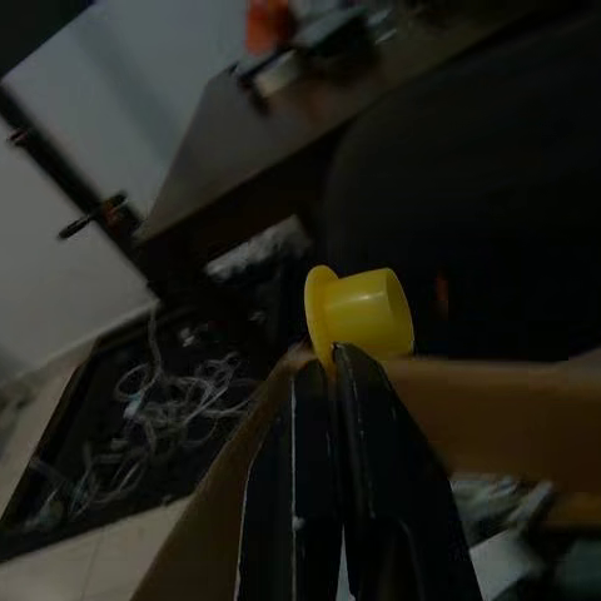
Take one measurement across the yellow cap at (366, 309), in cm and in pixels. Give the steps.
True size ≈ 2.5 cm
Edges: (307, 321), (407, 302)
Size in pixels = √((407 − 307)² + (321 − 302)²) = 102 px
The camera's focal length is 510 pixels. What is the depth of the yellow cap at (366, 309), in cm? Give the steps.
Distance = focal length × true size / size in pixels = 510 × 2.5 / 102 = 12.5 cm
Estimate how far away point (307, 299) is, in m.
0.125
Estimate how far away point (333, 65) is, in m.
0.791
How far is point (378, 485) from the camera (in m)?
0.069
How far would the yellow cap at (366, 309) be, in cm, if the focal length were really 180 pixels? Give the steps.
Distance = focal length × true size / size in pixels = 180 × 2.5 / 102 = 4.4 cm
